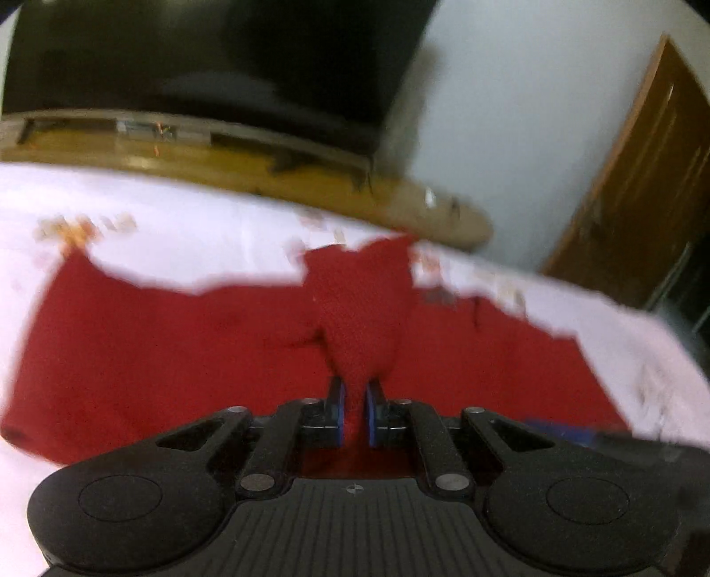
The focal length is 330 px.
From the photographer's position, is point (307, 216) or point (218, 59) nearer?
point (307, 216)

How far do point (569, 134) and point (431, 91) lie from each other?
0.598 meters

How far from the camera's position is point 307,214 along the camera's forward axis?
385 millimetres

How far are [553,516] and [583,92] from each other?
143.4cm

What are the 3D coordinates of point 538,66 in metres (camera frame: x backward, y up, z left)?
(-0.801, 0.827, -0.633)

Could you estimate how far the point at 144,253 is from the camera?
232 mm

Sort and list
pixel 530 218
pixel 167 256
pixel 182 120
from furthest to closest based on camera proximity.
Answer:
pixel 530 218 → pixel 182 120 → pixel 167 256

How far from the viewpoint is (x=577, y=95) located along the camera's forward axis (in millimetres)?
861

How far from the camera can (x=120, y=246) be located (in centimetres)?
22.5

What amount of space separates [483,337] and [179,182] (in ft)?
1.941

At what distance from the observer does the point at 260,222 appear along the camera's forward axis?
0.335m

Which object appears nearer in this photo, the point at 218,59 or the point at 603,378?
the point at 603,378

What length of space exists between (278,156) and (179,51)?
1.242 feet

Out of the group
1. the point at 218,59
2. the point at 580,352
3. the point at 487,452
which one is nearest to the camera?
the point at 487,452

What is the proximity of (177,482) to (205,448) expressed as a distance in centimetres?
1.5

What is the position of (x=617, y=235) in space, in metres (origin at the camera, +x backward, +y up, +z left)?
(-1.102, 0.301, -1.136)

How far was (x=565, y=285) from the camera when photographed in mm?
1262

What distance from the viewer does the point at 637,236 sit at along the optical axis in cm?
110.6

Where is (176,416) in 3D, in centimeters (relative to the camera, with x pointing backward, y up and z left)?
(-13.7, -5.3, 8.6)

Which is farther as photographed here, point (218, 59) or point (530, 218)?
point (530, 218)

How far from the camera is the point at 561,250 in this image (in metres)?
1.164

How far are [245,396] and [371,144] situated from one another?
720 mm

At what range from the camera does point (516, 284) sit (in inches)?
18.46
